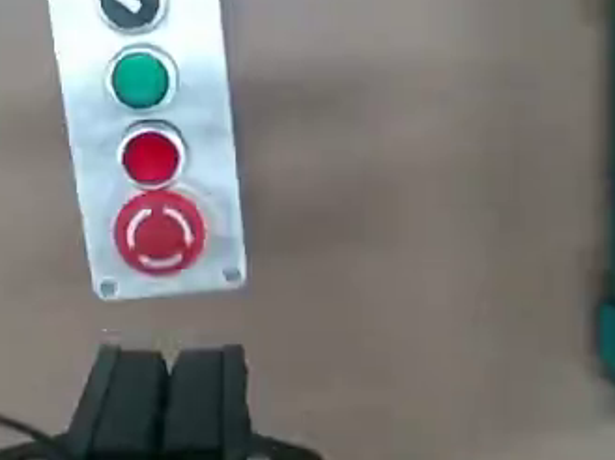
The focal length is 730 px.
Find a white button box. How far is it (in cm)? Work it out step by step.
Location: (143, 101)
Endpoints: (65, 111), (229, 93)
Size in the image = √((229 − 65)² + (111 − 93)²) = 165 px
True size ≈ 7.0 cm
Depth = focal length × true size ÷ size in the image = 730 × 7.0 ÷ 165 = 31.0 cm
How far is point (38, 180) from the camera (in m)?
0.389
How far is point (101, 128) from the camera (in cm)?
31.0
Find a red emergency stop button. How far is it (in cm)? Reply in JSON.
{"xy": [157, 234], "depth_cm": 30.7}
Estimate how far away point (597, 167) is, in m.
0.390
